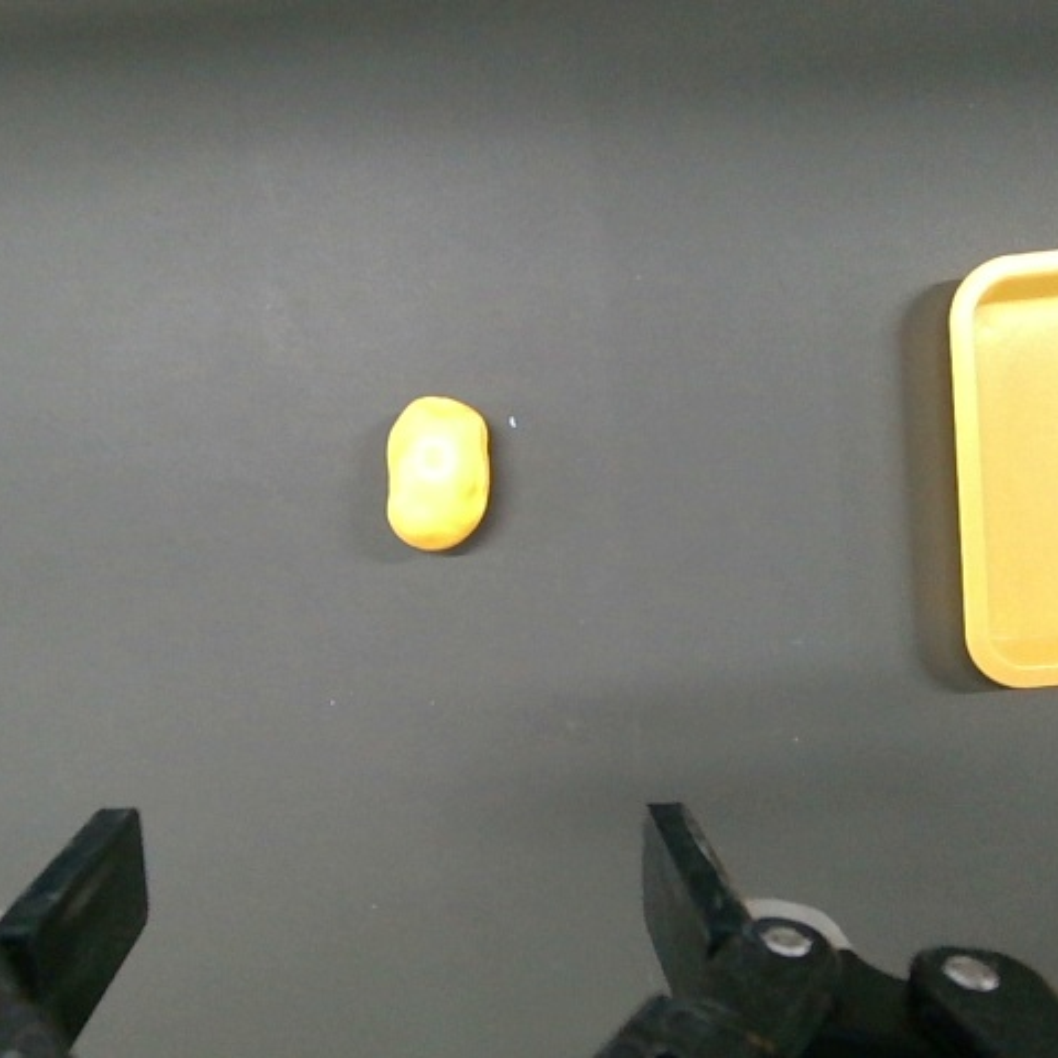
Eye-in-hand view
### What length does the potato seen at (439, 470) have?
roughly 0.093 m

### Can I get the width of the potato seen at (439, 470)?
roughly 0.061 m

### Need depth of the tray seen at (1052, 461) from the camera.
roughly 0.535 m

